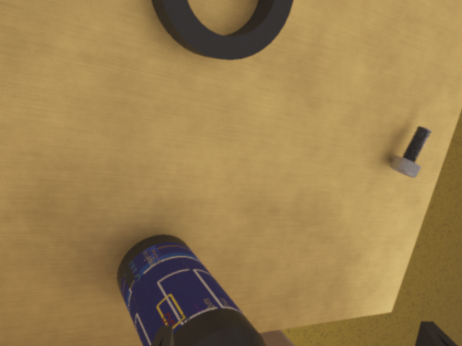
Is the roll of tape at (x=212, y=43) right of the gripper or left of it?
left

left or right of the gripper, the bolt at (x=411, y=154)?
right

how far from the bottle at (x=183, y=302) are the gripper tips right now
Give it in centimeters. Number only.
17.6

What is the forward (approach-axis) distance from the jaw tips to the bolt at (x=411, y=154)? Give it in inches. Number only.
13.1

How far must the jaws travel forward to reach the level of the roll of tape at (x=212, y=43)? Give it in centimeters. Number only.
22.8

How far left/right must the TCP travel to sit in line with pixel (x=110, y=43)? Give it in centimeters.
left by 9.5

